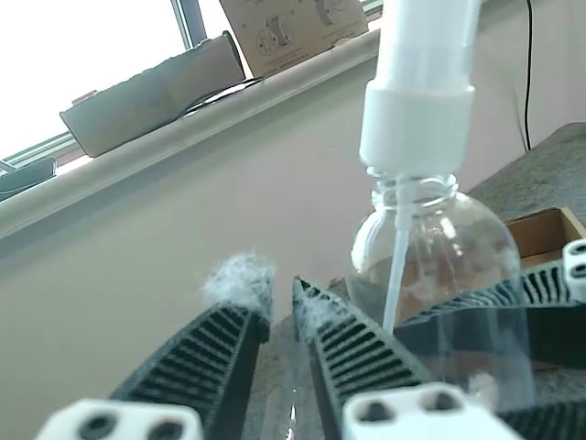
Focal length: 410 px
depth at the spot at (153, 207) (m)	0.467
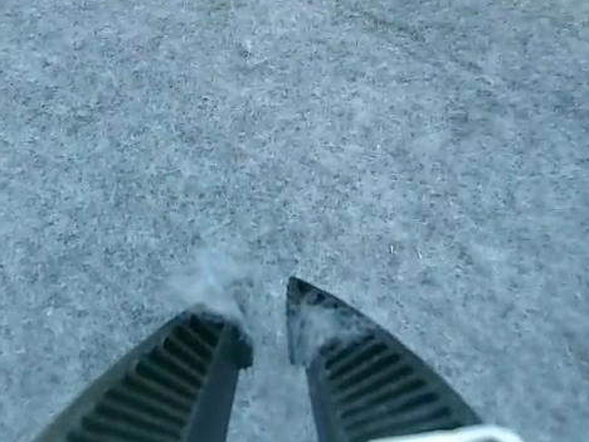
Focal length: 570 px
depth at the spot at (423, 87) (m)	0.194
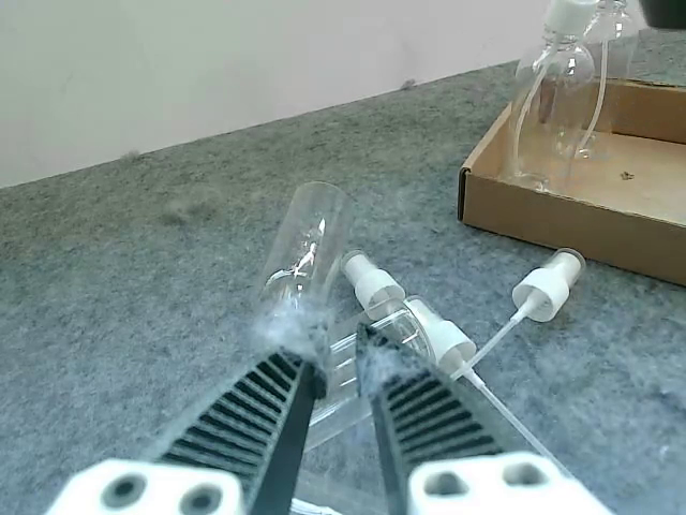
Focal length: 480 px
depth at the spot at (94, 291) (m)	0.312
